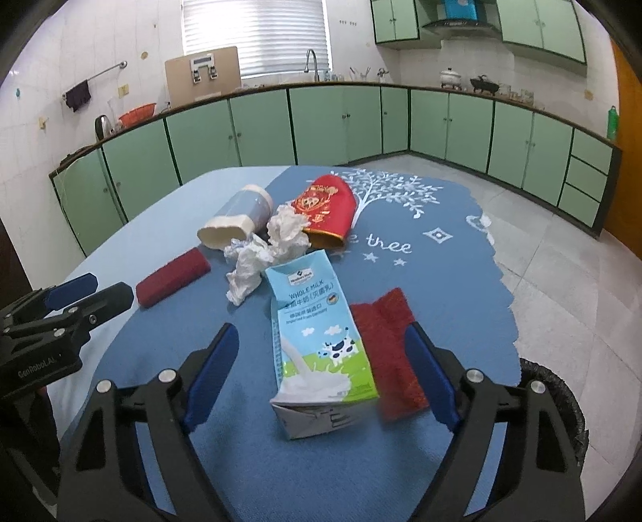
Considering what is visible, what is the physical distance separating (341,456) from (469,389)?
78 millimetres

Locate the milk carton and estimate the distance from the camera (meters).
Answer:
(317, 341), 0.137 meters

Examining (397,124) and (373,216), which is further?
(397,124)

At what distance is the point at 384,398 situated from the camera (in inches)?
4.45

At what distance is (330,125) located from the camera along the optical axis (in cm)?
171.3

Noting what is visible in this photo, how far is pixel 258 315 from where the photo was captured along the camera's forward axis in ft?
0.582

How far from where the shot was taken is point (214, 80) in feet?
4.093

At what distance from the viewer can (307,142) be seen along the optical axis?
5.588 ft

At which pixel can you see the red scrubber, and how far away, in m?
(385, 337), 0.141 m

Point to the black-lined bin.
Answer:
(562, 402)

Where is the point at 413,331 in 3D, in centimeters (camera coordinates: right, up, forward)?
(4.0, -3.0, 9.9)

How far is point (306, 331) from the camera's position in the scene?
14.4 cm

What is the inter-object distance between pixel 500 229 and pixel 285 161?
1509mm

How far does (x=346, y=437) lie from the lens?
0.345 feet

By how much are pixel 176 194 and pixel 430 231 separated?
1.569ft

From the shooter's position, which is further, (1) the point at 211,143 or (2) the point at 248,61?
(2) the point at 248,61

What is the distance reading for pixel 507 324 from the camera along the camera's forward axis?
14.5 centimetres

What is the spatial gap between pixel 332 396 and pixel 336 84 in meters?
2.040

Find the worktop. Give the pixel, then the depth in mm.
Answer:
[441, 281], 188 mm

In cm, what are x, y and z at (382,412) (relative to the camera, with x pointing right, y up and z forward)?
(3.2, -7.9, 10.9)

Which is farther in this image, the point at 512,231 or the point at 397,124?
the point at 397,124
